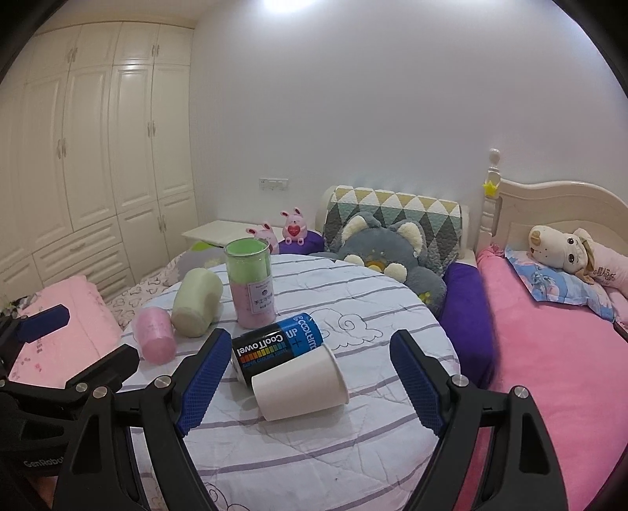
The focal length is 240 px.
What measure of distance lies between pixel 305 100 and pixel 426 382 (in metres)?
1.507

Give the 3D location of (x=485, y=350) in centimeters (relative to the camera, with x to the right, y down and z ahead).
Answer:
(44.8, 20.7, 47.2)

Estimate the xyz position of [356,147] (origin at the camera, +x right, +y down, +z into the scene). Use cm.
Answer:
(25.4, -65.1, 117.2)

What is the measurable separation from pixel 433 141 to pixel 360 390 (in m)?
1.164

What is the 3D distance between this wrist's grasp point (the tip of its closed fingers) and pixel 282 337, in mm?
154

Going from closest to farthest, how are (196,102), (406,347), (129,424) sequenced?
(129,424) < (406,347) < (196,102)

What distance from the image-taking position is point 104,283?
137.4 centimetres

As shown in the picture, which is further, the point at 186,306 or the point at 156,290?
the point at 156,290

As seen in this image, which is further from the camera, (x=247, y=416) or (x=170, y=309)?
(x=170, y=309)

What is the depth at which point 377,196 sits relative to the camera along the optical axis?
1.122 m

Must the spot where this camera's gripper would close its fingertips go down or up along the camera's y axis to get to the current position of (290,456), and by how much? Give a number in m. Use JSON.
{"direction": "down", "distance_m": 0.147}

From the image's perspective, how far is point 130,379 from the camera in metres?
0.248

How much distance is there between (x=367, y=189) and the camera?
1.186 meters

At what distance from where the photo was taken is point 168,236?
6.118 ft

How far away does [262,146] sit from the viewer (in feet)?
4.777

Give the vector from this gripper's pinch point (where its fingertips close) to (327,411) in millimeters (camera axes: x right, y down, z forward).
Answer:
(19, 121, 107)

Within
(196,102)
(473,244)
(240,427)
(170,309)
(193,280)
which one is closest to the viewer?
(240,427)

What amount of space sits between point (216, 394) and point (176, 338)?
13.8 centimetres

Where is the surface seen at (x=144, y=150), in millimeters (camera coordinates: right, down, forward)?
(-1307, -940, 1427)

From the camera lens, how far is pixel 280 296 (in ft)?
1.497

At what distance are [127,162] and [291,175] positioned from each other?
1.306 metres

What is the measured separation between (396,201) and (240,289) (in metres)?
0.956

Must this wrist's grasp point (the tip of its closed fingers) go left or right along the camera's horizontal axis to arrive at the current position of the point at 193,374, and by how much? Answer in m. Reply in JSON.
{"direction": "left", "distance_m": 0.044}

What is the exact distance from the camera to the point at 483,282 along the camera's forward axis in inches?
30.57

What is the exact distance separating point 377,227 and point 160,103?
1964 millimetres

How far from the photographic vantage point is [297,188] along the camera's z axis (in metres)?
1.461
